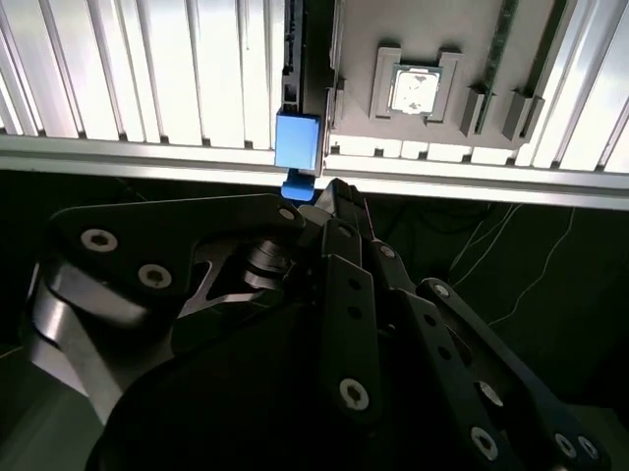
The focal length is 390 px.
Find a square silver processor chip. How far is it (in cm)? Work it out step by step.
Pixel: (416, 83)
Edge pixels: (411, 114), (417, 66)
Size in the image = √((417 − 411)² + (114 − 66)²) = 48 px
Physical size ≈ 3.6 cm
Distance = focal length × physical size / size in the image = 390 × 3.6 / 48 = 29.2 cm
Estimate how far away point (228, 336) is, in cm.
7.5
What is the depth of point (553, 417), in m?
0.09
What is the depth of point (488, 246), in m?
1.39
